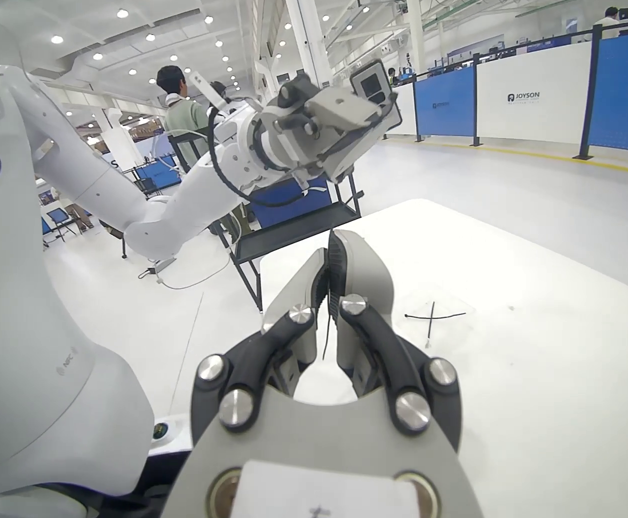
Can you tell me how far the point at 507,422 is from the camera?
257mm

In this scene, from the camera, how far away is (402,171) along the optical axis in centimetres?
307.2

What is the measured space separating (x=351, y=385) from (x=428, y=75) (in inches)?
178.02

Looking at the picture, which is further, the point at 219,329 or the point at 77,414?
the point at 219,329

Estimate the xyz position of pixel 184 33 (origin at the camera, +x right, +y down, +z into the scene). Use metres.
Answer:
(-2.707, -4.693, 4.532)

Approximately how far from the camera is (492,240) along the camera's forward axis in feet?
1.704

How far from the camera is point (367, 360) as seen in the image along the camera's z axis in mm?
76

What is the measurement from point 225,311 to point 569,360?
6.175 ft

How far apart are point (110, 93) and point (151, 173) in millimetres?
2488

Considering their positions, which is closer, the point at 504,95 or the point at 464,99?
the point at 504,95

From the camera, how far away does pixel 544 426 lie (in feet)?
0.789

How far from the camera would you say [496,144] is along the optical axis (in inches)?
112.51

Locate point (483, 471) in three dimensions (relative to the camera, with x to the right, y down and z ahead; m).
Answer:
(0.175, 0.220, 0.230)

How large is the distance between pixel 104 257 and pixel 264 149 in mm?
4670

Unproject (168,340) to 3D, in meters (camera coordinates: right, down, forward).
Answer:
(-1.051, 0.600, 1.763)

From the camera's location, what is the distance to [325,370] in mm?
386

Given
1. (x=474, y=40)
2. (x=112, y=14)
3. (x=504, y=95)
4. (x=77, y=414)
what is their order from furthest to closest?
(x=474, y=40), (x=112, y=14), (x=504, y=95), (x=77, y=414)

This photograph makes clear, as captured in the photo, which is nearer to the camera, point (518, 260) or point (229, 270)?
point (518, 260)

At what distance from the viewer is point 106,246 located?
411.5cm

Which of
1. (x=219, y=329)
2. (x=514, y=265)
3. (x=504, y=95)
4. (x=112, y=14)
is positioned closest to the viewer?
(x=514, y=265)

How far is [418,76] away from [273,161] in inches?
179.25

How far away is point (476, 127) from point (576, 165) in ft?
4.238

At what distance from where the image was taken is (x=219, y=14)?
13.970ft
